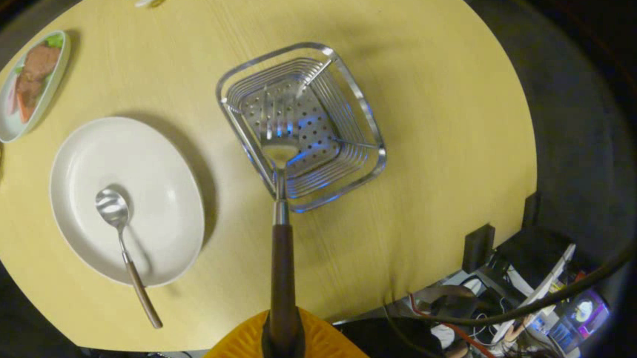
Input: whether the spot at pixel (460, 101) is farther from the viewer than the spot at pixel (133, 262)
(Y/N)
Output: Y
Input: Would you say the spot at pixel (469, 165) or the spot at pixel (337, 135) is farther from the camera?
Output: the spot at pixel (469, 165)
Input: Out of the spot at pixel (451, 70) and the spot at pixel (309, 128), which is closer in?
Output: the spot at pixel (309, 128)
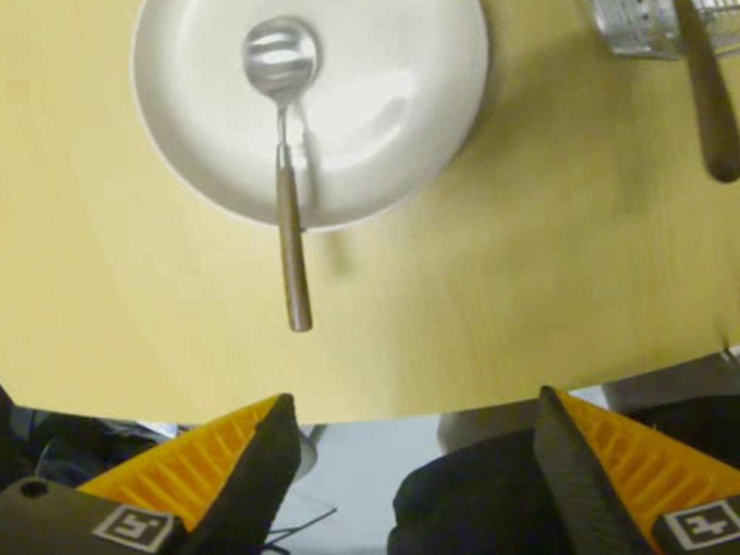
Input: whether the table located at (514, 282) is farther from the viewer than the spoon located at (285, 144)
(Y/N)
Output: Y
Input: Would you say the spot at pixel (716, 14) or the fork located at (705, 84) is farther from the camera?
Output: the spot at pixel (716, 14)
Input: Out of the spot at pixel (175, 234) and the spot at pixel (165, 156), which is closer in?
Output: the spot at pixel (165, 156)
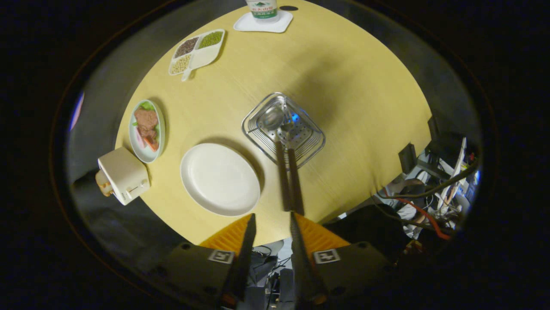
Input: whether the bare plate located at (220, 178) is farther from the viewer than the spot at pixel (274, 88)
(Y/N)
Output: Y
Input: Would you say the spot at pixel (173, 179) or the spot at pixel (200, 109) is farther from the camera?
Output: the spot at pixel (173, 179)
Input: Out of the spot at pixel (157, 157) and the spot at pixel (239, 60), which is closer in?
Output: the spot at pixel (239, 60)
